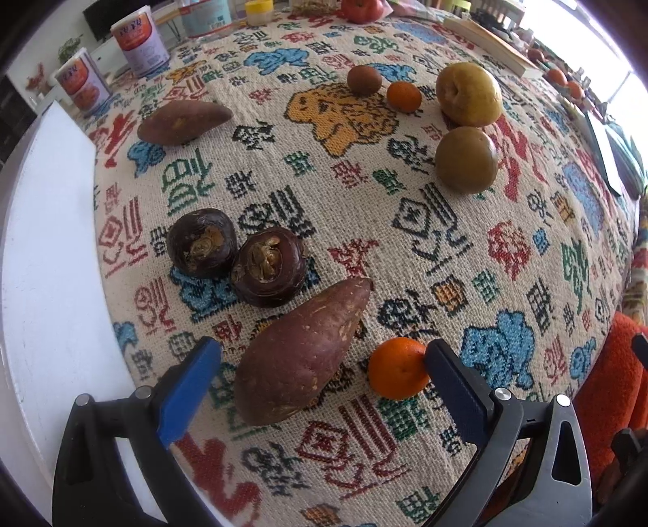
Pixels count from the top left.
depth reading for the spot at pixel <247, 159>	7 in
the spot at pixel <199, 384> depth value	3 in
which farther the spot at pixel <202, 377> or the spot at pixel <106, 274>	the spot at pixel <106, 274>
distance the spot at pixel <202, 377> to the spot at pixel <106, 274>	5 in
